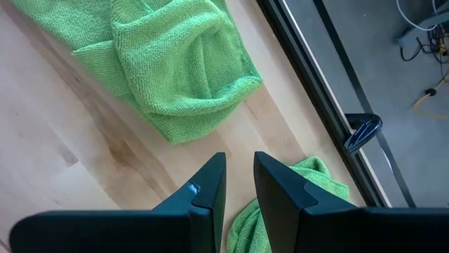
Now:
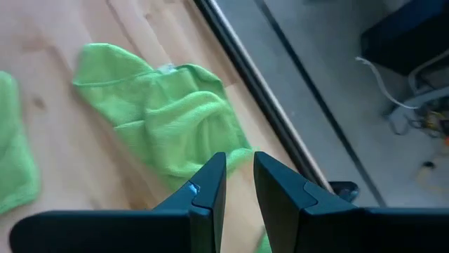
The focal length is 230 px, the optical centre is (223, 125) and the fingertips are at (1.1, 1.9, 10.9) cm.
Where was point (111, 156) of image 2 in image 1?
[76, 91]
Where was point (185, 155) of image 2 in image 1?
[174, 87]
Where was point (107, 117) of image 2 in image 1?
[59, 36]
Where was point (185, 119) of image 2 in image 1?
[171, 38]
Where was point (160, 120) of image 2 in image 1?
[135, 39]
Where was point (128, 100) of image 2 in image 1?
[85, 10]
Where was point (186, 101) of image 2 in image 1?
[171, 10]
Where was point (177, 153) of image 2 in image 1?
[164, 85]
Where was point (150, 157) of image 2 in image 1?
[127, 90]
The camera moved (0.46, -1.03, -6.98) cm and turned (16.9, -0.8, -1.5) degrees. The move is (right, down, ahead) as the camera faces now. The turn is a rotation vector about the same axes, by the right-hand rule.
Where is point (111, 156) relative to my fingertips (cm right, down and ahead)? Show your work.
In image 1: (76, 91)
Lens distortion: small
With the camera's turn undone = (76, 91) rotated by (-16.9, 0.8, 1.5) degrees = (81, 156)
Disparity in x = 81 - 111 = -30 px
Pixels from centre = 81 - 223 = -142 px
Depth = (focal length * move right - pixels from centre * move ahead) / disparity = (230 * 0.46 - (-142) * (-6.98)) / (-30) = (105.8 - 991.16) / (-30) = -885.36 / (-30) = 29.5 cm
Right of the camera = (x - centre x) * depth / focal length = (111 - 223) * 29.5 / 230 = -14.4 cm
Down from the camera = (y - centre y) * depth / focal length = (156 - 125) * 29.5 / 230 = 4.0 cm
Offset = (right, down, depth) - fingertips = (-14.4, 4.0, 29.5) - (1.1, 1.9, 10.9) = (-15.5, 2.1, 18.6) cm
Between the fingers? no
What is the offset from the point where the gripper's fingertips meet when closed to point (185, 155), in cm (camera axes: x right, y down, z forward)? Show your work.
In image 1: (174, 87)
Lens distortion: small
With the camera's turn undone = (174, 87) rotated by (-16.9, 0.8, 1.5) degrees = (178, 154)
Disparity in x = 178 - 185 = -7 px, too small to triangulate
Depth: about 29.7 cm
Right of the camera = (x - centre x) * depth / focal length = (185 - 223) * 29.7 / 230 = -4.9 cm
Down from the camera = (y - centre y) * depth / focal length = (155 - 125) * 29.7 / 230 = 3.9 cm
Offset = (right, down, depth) - fingertips = (-4.9, 3.9, 29.7) - (1.1, 1.9, 10.9) = (-6.0, 2.0, 18.8) cm
Between the fingers? no
